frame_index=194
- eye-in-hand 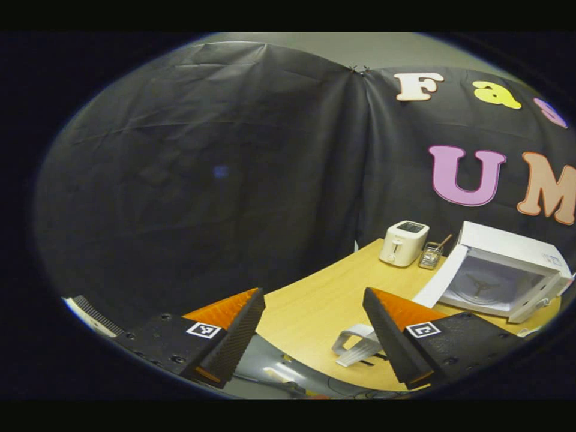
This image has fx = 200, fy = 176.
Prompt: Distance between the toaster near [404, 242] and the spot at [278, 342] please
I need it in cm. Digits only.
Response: 50.3

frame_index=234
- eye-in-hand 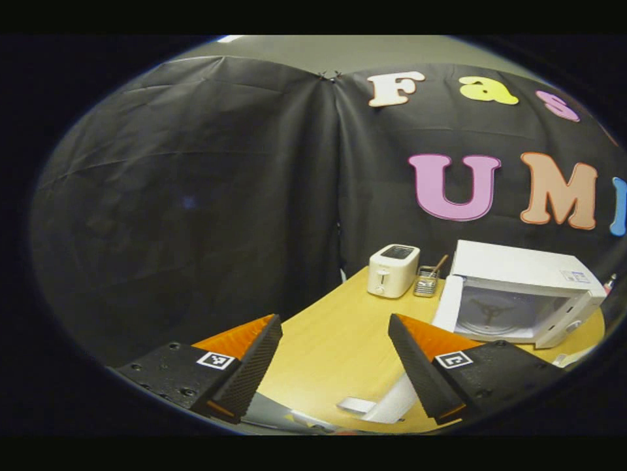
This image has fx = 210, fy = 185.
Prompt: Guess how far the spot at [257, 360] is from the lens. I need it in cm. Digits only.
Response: 8.7

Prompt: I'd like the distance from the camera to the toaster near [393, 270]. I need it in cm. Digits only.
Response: 56.1

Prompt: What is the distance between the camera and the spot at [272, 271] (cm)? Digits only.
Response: 71.6

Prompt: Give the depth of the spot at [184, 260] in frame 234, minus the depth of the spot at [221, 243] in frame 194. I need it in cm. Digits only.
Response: -9.7

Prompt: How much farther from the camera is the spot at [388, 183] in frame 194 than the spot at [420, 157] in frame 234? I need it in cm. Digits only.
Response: 13.2

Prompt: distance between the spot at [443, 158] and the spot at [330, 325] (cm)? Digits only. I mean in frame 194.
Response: 75.7

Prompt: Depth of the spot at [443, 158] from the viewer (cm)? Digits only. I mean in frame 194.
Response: 52.6

